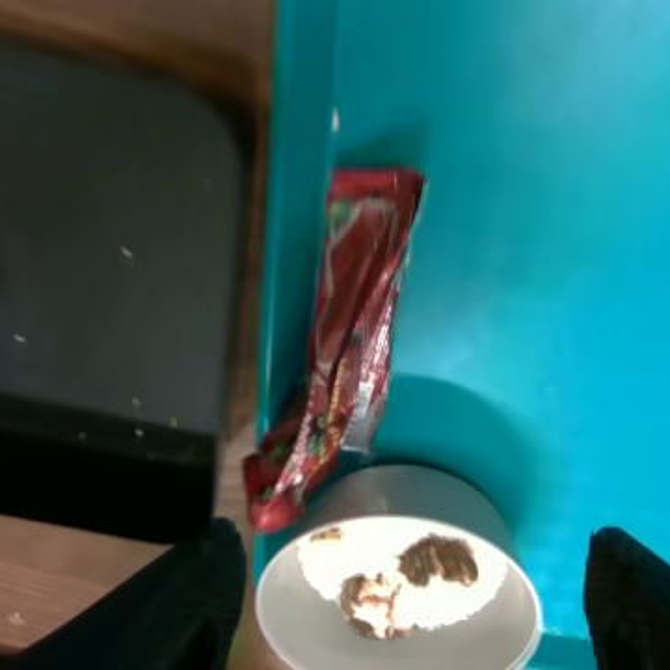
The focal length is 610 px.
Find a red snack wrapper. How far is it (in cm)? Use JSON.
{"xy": [330, 421], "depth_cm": 21.5}
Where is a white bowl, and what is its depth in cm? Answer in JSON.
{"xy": [404, 492], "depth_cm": 24.6}
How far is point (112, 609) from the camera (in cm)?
6.4
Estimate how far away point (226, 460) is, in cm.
27.9
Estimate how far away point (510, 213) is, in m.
0.22
